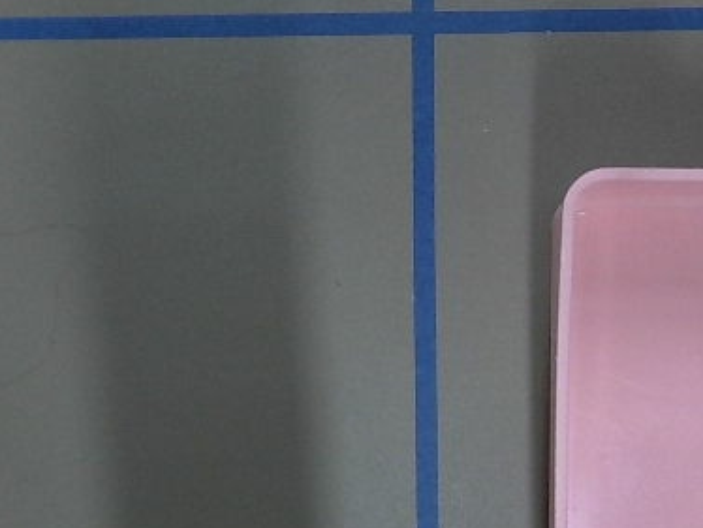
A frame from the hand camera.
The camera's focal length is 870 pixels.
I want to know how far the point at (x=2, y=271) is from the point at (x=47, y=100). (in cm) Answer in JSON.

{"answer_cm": 8.1}

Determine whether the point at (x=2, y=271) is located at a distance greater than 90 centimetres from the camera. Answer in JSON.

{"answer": false}

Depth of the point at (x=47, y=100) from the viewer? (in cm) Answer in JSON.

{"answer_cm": 40.8}

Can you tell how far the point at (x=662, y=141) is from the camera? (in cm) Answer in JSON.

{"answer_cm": 37.9}

